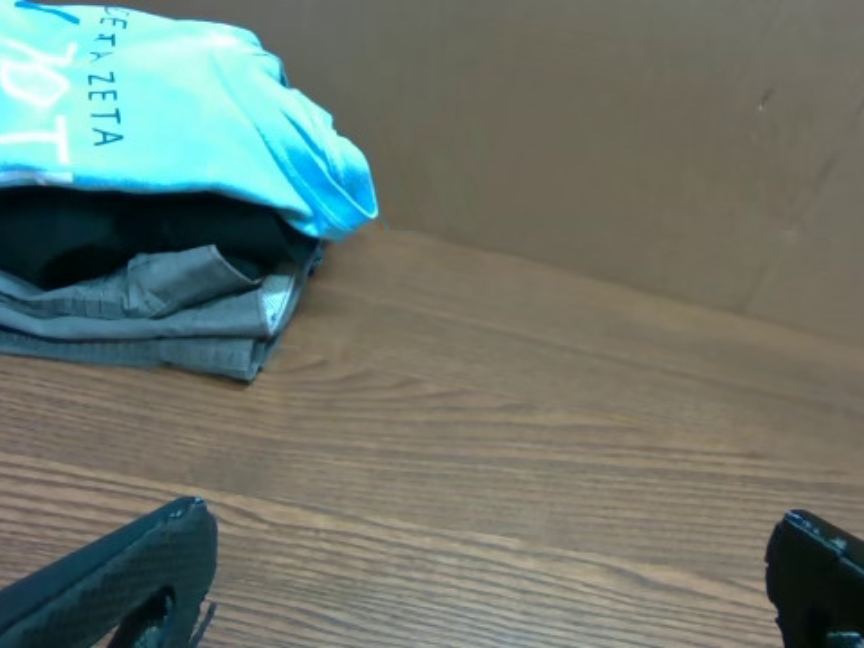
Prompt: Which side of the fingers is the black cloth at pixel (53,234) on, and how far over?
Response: left by 23.6 centimetres

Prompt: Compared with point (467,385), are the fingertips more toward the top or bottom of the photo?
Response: bottom

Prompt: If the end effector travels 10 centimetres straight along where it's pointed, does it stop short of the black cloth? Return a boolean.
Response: true

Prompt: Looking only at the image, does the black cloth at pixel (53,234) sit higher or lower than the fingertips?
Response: higher

